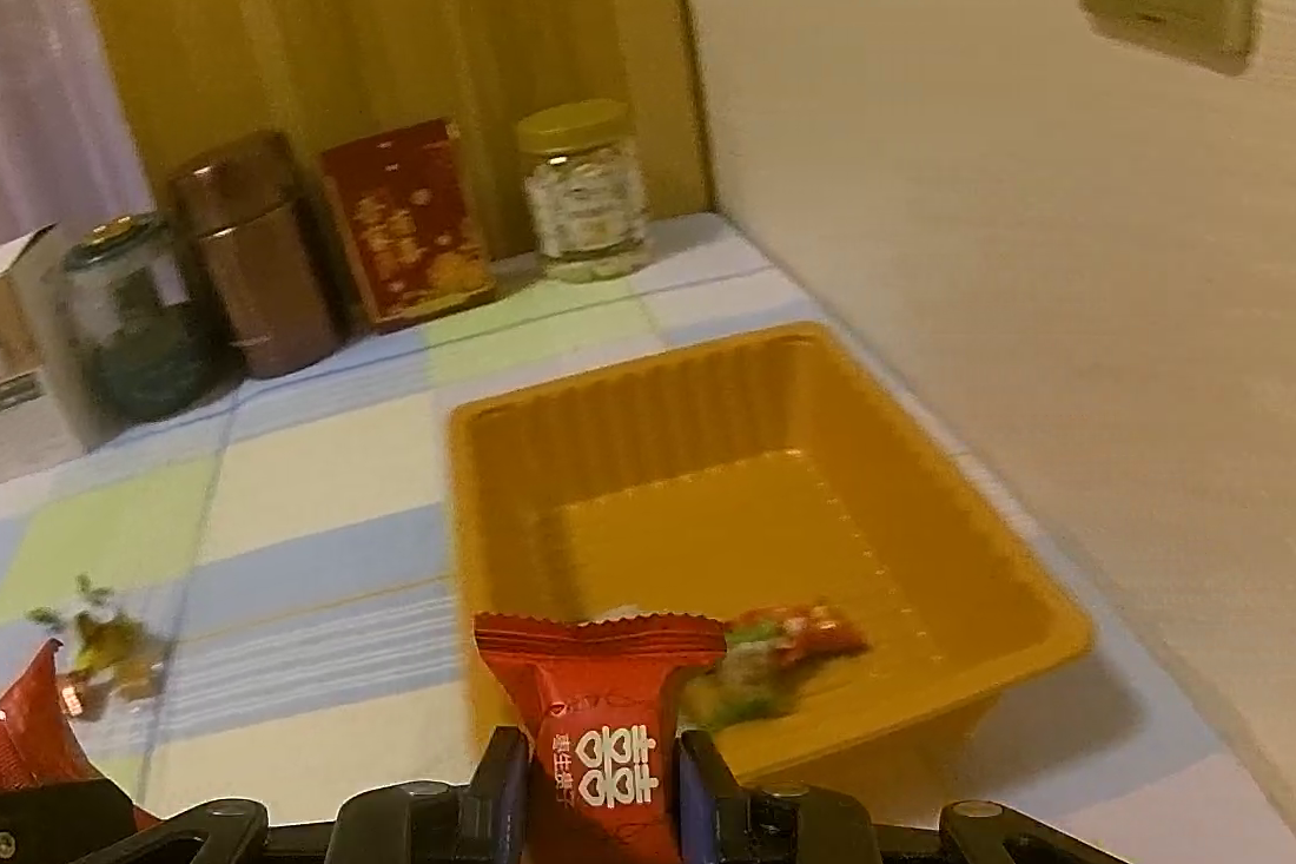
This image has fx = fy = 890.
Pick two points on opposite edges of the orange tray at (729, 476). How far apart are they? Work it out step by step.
Physical span ≈ 21.5 cm
Edges: (460, 611), (993, 510)
Apparent span = √((993 − 460)² + (611 − 510)²) = 542 px
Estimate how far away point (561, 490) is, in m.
0.482
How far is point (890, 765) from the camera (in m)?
0.321
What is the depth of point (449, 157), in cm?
64.2
